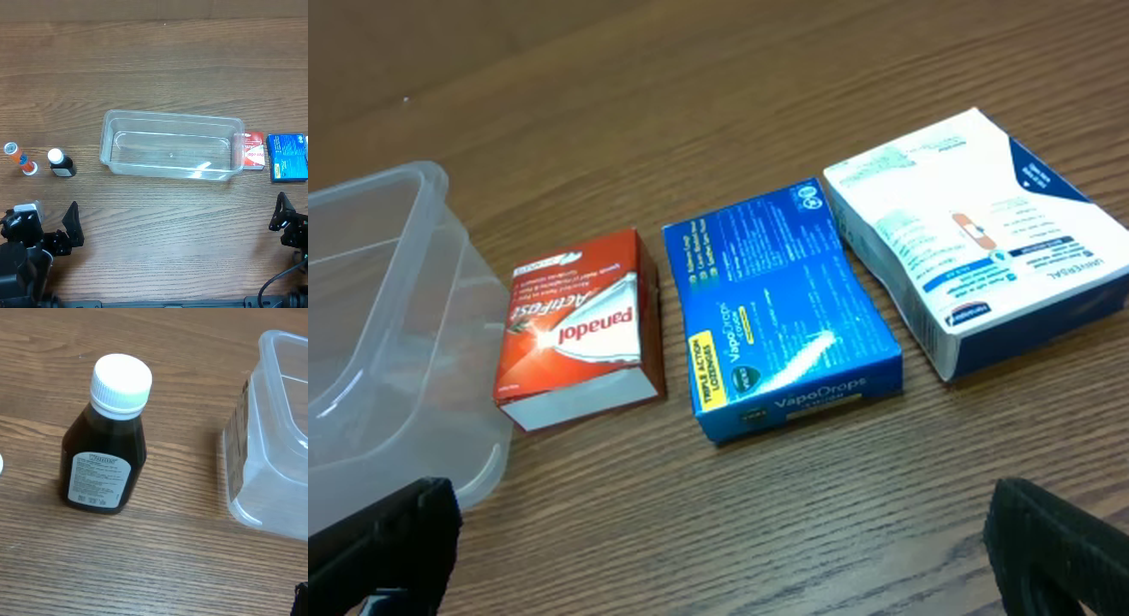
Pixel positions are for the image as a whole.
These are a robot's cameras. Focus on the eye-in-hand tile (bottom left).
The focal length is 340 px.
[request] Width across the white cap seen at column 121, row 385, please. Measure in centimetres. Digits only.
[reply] 2.8
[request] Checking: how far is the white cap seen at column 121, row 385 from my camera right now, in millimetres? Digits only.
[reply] 160
